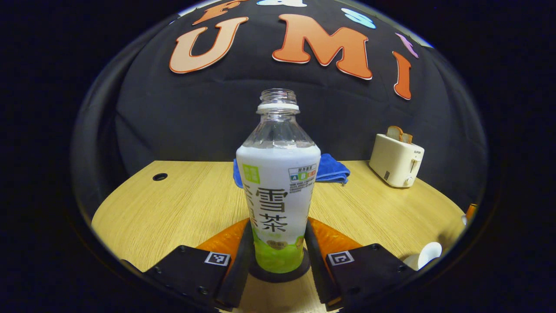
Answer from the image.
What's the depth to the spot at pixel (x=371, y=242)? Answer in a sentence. The spot at pixel (x=371, y=242) lies at roughly 16 centimetres from the camera.
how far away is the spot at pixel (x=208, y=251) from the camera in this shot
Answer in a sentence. The camera sees the spot at pixel (x=208, y=251) at a depth of 7 centimetres.
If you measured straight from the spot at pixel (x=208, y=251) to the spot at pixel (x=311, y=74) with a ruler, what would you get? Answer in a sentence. Taking depth into account, the spot at pixel (x=208, y=251) and the spot at pixel (x=311, y=74) are 55 centimetres apart.
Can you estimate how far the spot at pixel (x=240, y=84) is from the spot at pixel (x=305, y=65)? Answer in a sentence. The Euclidean distance from the spot at pixel (x=305, y=65) to the spot at pixel (x=240, y=84) measures 24 centimetres.
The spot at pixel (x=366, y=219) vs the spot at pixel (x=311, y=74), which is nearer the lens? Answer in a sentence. In the depth comparison of the spot at pixel (x=366, y=219) and the spot at pixel (x=311, y=74), the closer one is the spot at pixel (x=366, y=219).
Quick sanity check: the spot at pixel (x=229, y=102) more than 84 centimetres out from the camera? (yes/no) no
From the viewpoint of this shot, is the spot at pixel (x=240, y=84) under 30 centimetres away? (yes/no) no
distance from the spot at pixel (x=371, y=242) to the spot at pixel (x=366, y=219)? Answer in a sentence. The distance of the spot at pixel (x=371, y=242) from the spot at pixel (x=366, y=219) is about 7 centimetres.
